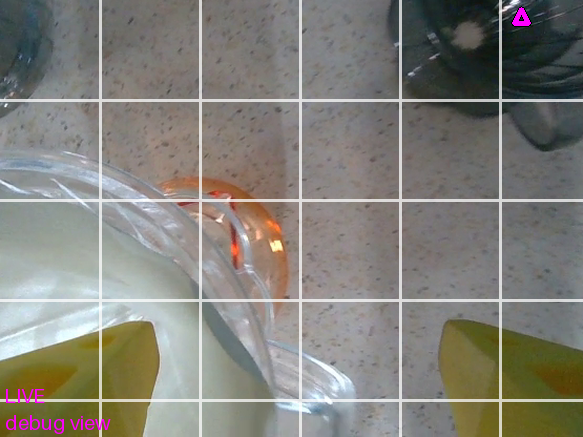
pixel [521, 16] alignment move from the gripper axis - Right by 117 mm / up by 59 mm.
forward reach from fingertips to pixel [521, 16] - 162 mm.
